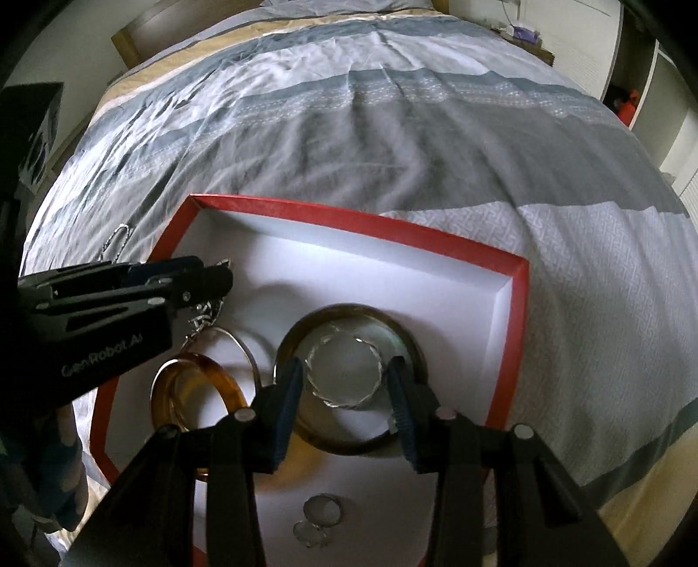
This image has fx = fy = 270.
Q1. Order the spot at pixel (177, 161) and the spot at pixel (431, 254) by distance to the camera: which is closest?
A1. spot at pixel (431, 254)

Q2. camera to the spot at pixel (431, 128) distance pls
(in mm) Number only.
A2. 188

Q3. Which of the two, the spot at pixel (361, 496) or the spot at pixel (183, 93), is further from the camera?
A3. spot at pixel (183, 93)

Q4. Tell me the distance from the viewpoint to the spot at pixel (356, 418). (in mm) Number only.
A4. 117

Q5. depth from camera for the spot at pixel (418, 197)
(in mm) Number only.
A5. 156

